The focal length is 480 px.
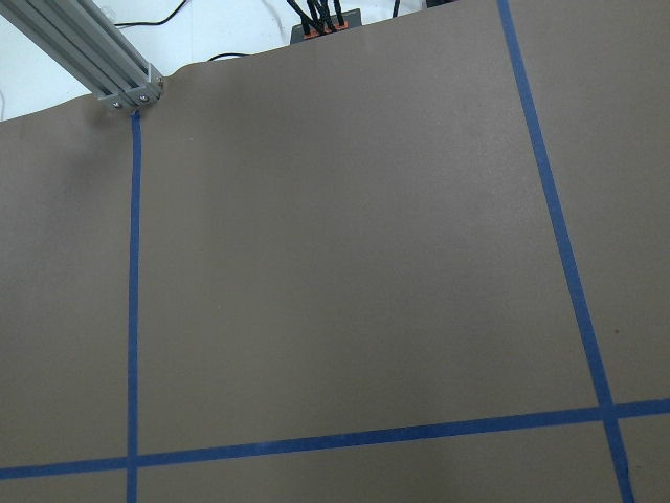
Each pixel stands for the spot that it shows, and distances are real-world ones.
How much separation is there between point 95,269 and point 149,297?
73mm

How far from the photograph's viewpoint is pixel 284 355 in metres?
0.422

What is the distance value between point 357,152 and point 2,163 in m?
0.426

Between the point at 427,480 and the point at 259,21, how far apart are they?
0.608 m

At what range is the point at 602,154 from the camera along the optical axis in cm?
40.7

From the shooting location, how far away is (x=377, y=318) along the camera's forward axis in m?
0.413

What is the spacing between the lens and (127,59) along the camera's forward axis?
1.582ft

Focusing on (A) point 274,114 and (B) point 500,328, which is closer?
(B) point 500,328

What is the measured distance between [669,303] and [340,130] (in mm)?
313

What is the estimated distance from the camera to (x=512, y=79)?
446 mm

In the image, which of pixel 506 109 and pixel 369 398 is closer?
pixel 369 398

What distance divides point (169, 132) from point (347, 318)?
0.933 ft

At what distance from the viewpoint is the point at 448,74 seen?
46.3 cm

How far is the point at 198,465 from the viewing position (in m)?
0.412

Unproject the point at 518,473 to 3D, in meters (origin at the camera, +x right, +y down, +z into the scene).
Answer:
(0.135, 0.165, 0.355)

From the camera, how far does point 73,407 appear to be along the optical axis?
45.5cm

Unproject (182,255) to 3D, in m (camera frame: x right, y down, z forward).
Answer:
(-0.150, 0.005, 0.475)

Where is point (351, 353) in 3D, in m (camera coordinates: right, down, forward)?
(0.013, 0.088, 0.409)

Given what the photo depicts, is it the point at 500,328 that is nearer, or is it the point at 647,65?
the point at 500,328

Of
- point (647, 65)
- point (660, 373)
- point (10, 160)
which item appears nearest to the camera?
point (660, 373)

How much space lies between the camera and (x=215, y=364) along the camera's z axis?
435mm

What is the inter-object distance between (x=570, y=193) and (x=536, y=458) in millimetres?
213

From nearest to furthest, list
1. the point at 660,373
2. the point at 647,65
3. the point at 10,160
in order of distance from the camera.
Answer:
the point at 660,373 < the point at 647,65 < the point at 10,160
